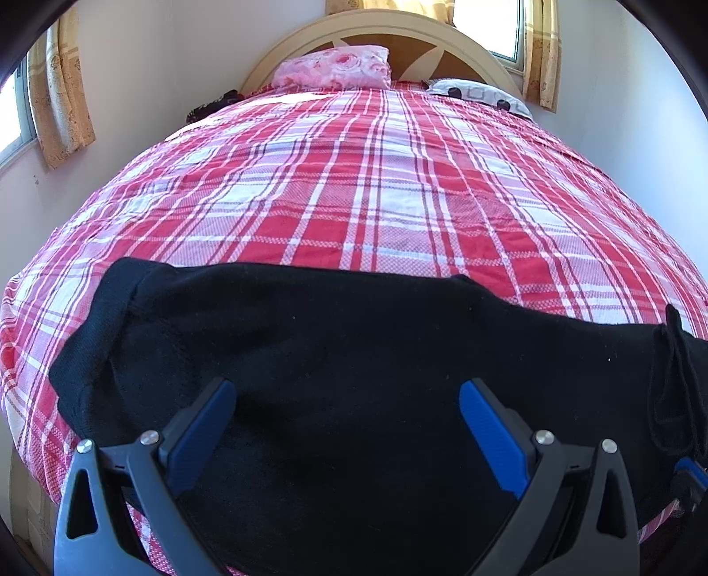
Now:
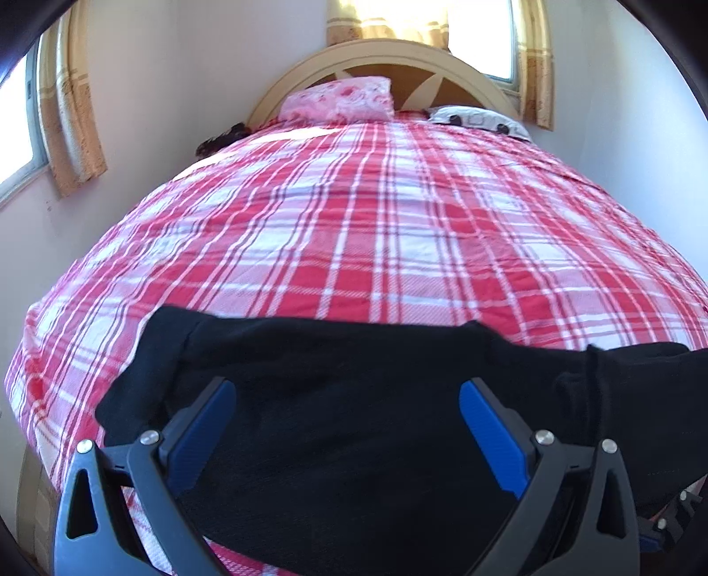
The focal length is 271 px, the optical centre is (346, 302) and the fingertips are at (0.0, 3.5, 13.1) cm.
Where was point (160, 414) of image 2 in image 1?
[105, 372]
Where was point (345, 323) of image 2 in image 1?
[308, 269]
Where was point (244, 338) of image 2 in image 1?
[188, 285]
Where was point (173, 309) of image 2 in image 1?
[128, 260]
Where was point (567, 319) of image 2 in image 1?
[568, 286]
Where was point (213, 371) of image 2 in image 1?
[157, 324]
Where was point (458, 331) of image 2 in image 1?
[441, 284]
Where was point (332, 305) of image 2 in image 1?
[298, 253]
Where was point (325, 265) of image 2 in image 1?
[296, 214]
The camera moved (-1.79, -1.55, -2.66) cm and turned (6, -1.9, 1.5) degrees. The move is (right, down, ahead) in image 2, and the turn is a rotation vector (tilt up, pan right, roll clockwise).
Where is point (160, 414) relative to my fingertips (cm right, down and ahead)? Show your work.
Match in image 1: (105, 372)
Lens distortion: too large to triangulate
Depth ~ 13.4 cm
Right of the camera ~ -12.0 cm
Down from the camera ~ 7.2 cm
Offset = (right, down, depth) - fingertips = (-12.0, 7.2, 13.4) - (0.0, 3.5, 13.1) = (-12.0, 3.7, 0.3) cm
Between the fingers? no
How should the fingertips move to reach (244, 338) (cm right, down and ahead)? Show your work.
Match in image 1: (188, 285)
Lens distortion: too large to triangulate
Depth ~ 16.0 cm
Right of the camera ~ -6.4 cm
Down from the camera ~ 2.3 cm
Offset = (right, down, depth) - fingertips = (-6.4, 2.3, 16.0) - (0.0, 3.5, 13.1) = (-6.4, -1.2, 2.9) cm
Between the fingers? no
